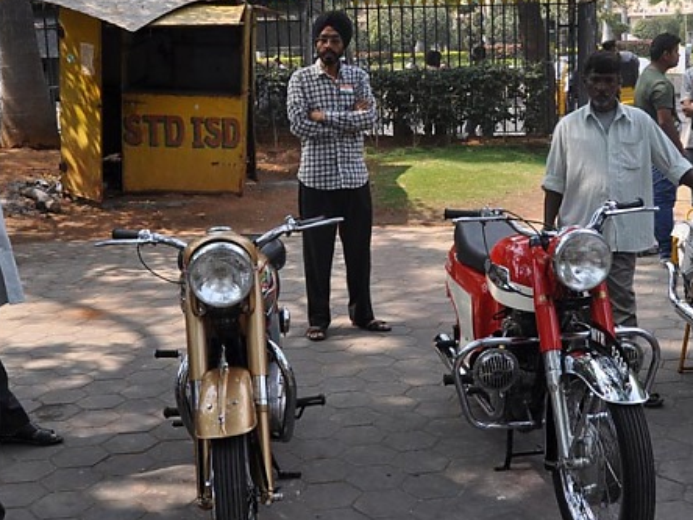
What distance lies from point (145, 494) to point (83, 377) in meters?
1.60

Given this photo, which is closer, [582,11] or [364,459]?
[364,459]

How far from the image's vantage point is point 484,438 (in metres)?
4.56

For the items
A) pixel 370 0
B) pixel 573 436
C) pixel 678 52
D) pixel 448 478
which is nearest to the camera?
pixel 573 436

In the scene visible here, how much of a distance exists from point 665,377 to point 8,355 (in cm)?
372

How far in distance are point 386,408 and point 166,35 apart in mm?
7562

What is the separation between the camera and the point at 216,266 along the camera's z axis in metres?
3.33

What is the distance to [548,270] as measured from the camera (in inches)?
143

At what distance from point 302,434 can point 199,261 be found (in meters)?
1.62

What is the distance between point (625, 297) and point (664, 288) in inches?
92.2

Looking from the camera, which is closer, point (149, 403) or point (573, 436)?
point (573, 436)

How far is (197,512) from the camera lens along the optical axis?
393 centimetres

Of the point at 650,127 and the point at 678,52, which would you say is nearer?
the point at 650,127

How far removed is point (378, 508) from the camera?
393 cm

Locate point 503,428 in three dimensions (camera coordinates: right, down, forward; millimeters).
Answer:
(618, 663, 3954)

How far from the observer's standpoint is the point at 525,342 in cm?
392

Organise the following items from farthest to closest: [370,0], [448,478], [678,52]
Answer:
[370,0] > [678,52] > [448,478]

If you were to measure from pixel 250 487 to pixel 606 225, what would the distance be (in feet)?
7.35

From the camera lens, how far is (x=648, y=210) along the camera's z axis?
4.03 m

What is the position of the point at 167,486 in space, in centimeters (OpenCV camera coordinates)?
(-73, 92, 419)

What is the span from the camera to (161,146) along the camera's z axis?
35.2 ft

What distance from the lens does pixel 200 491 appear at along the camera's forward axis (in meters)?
3.25

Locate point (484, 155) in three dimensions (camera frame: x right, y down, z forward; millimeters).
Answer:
(1820, -1376, 13185)
